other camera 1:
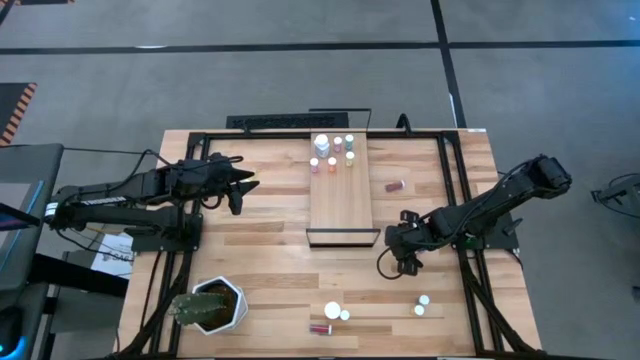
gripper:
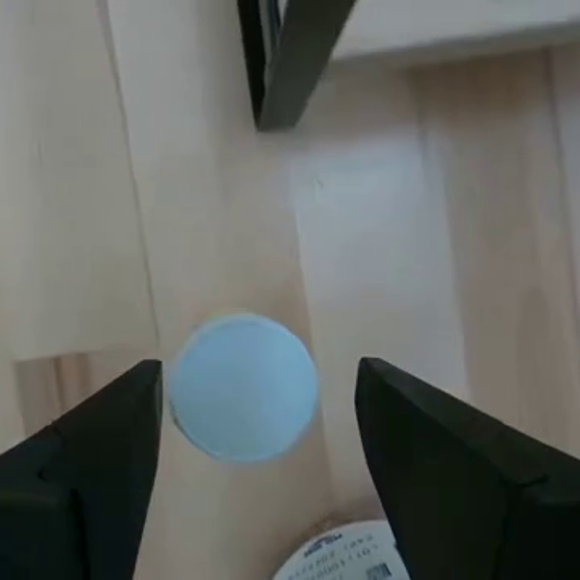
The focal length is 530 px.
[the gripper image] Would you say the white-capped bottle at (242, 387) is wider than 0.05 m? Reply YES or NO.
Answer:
NO.
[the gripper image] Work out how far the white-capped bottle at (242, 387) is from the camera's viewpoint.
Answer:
Approx. 0.091 m.
